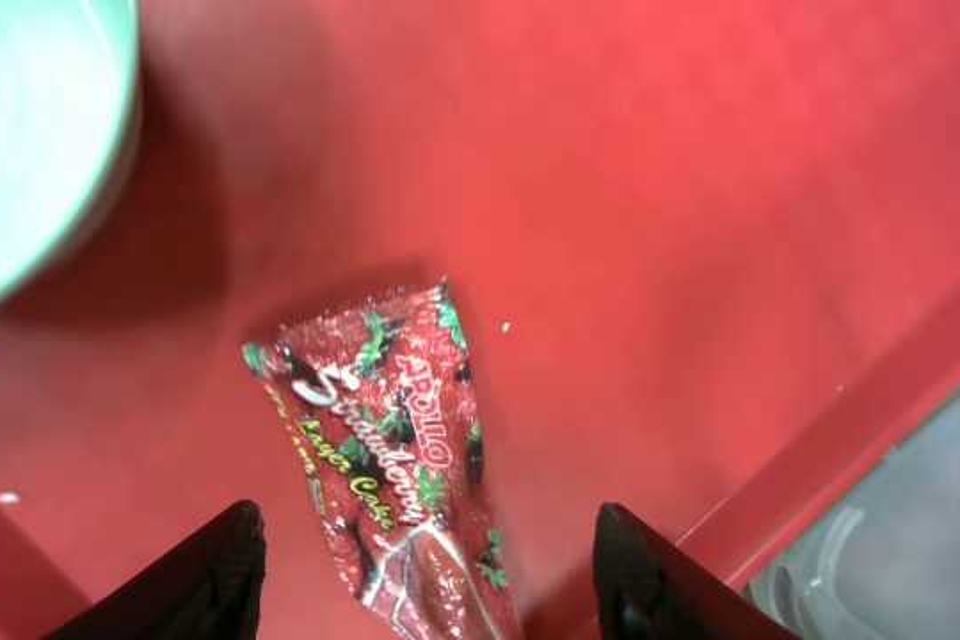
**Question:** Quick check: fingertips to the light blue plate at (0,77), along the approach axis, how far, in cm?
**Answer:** 7.6 cm.

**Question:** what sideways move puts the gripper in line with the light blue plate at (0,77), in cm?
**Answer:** Left 10.3 cm.

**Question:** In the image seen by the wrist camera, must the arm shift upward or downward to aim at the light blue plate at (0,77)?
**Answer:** Up.

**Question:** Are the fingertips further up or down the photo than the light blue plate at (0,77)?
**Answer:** Down.

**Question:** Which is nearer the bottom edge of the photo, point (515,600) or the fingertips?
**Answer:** Point (515,600).

